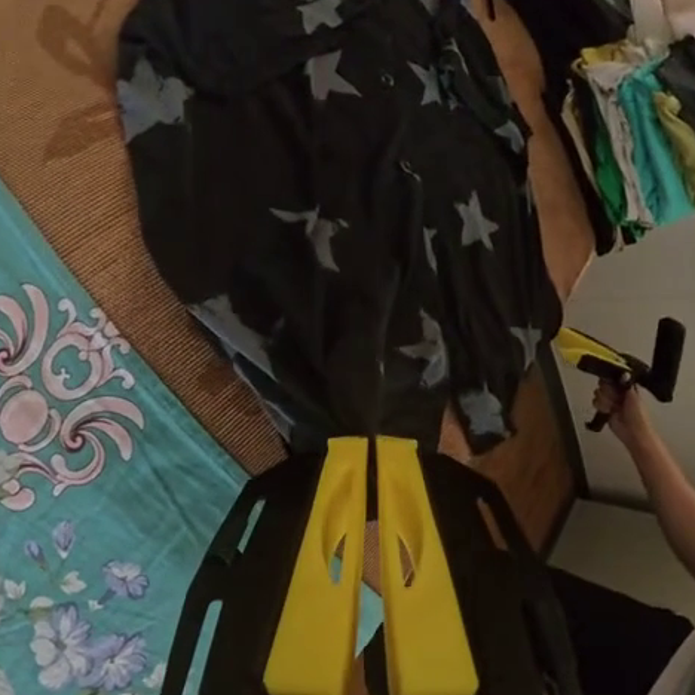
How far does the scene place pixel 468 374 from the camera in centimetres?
37.2

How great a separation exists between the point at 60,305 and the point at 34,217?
5.5 cm

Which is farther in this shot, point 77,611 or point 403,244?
point 403,244

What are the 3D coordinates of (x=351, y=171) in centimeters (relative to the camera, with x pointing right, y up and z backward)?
(0.1, 14.4, -33.5)

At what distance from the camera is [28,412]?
192mm

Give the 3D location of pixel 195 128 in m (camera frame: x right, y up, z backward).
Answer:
(-0.102, 0.151, -0.262)

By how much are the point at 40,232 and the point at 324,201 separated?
195 millimetres

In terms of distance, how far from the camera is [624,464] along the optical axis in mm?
1469

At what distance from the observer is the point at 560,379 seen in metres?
1.495

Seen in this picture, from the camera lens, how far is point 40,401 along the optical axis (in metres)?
0.197

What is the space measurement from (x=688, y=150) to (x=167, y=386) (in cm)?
77.8

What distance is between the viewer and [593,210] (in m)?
0.660

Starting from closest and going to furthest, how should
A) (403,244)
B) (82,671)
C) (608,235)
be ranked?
(82,671), (403,244), (608,235)

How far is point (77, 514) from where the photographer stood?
0.199 metres

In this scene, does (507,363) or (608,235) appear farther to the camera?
(608,235)

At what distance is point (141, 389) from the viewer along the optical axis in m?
0.233

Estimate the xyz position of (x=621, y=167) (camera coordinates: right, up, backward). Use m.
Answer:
(0.445, 0.330, -0.598)

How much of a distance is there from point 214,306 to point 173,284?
0.097ft

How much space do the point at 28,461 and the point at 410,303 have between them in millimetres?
294

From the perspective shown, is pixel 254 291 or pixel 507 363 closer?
pixel 254 291

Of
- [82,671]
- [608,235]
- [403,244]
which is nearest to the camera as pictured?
[82,671]

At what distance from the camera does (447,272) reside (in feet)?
1.283

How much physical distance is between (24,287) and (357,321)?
8.54 inches
